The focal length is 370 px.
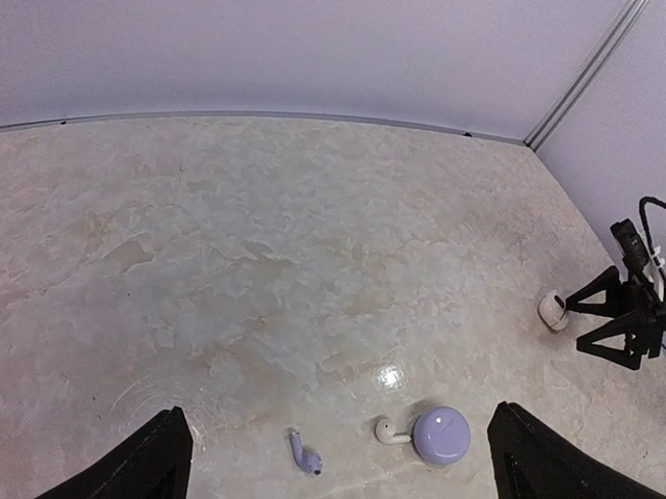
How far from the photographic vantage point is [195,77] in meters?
0.399

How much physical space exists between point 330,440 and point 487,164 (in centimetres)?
51.4

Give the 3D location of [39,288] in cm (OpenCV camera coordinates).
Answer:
(-23.2, 3.0, 22.3)

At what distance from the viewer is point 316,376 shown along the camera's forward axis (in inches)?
10.56

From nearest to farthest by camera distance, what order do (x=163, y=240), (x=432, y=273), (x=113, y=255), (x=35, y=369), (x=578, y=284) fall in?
(x=35, y=369) < (x=113, y=255) < (x=163, y=240) < (x=432, y=273) < (x=578, y=284)

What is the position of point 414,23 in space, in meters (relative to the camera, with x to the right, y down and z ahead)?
(0.112, -0.315, 0.436)

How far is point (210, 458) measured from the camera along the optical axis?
0.206 meters

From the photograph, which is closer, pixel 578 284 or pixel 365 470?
pixel 365 470

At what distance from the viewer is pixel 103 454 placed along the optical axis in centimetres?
18.0

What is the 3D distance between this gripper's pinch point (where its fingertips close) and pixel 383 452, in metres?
0.187

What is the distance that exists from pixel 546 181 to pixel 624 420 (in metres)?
0.482

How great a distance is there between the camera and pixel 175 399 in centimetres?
22.1

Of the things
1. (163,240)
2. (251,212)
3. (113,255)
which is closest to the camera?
(113,255)

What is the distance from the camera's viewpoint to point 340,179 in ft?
1.365

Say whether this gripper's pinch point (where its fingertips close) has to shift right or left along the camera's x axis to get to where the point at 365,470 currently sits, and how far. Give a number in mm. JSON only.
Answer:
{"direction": "right", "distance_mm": 22}

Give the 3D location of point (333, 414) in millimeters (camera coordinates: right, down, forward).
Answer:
(0, 122, 254)

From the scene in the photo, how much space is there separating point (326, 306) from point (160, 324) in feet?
0.446

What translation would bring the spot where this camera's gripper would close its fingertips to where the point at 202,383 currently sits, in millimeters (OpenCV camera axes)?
(-93, 42, 141)

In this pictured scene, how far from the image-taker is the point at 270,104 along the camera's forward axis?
478mm

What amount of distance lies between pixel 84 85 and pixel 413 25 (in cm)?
43.6

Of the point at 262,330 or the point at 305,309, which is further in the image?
the point at 305,309

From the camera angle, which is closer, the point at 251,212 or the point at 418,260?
the point at 251,212

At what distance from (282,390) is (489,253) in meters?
0.310

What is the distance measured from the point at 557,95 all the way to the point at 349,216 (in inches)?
25.18

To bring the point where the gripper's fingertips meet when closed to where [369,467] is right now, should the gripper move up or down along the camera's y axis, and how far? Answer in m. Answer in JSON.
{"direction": "down", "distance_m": 0.109}

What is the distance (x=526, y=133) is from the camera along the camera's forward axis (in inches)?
29.67

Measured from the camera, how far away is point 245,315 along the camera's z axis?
278mm
